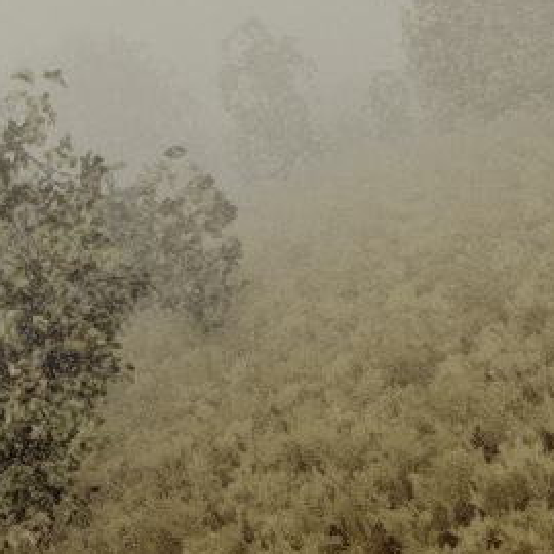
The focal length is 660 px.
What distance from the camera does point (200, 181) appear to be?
13501 millimetres

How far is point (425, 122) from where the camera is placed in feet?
82.4

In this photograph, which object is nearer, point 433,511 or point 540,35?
point 433,511

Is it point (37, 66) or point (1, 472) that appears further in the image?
point (37, 66)

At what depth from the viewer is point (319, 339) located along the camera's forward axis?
11.3 m

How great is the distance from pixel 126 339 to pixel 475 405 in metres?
10.5

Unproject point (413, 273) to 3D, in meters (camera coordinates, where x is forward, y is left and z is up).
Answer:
(13.19, -2.45, 0.10)

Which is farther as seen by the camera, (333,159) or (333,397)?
(333,159)

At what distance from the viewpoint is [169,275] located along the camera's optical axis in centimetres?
1443

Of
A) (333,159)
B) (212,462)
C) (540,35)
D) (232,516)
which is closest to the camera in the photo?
(232,516)

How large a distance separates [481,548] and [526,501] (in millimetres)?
954

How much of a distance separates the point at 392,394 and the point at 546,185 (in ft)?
23.3

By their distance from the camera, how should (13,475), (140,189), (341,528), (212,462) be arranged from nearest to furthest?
(341,528)
(13,475)
(212,462)
(140,189)

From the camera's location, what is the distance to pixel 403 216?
17342mm

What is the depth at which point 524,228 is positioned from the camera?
41.9ft

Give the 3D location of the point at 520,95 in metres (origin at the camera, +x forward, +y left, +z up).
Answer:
(19.43, -6.49, 5.09)

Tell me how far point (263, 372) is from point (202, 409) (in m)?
1.19

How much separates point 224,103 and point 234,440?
22.7m

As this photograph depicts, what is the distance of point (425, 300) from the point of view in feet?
36.8

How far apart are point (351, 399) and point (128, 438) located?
4.14m

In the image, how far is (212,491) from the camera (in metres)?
8.49

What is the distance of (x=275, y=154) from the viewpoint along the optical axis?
29586 millimetres
